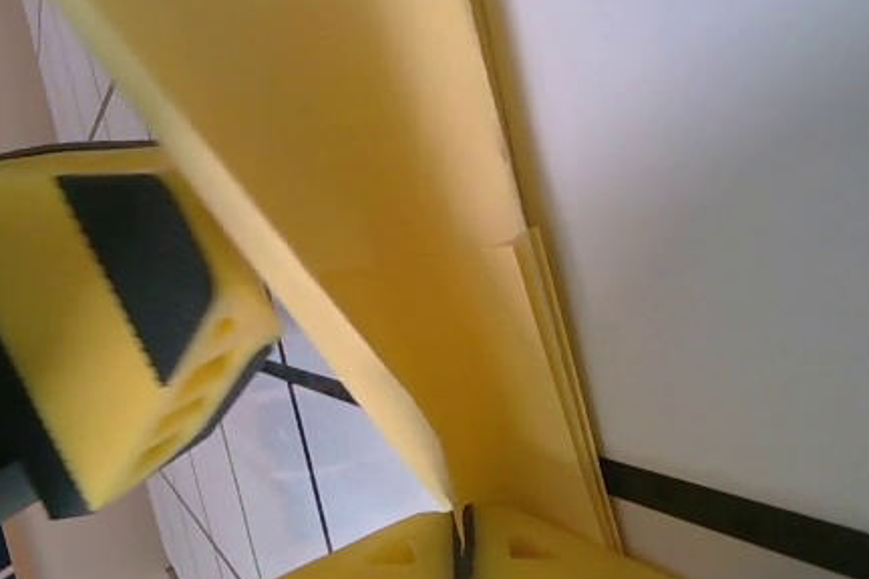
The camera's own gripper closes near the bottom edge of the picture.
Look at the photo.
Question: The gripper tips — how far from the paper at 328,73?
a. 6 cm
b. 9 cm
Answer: a

